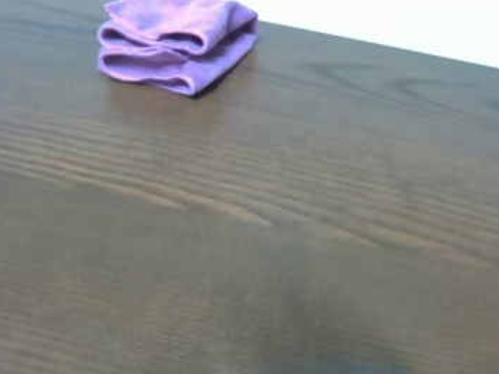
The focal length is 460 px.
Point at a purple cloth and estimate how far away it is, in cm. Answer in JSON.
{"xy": [176, 40], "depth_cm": 40.4}
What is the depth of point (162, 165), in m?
0.347
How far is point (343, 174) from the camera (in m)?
0.371
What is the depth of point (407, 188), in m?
0.371
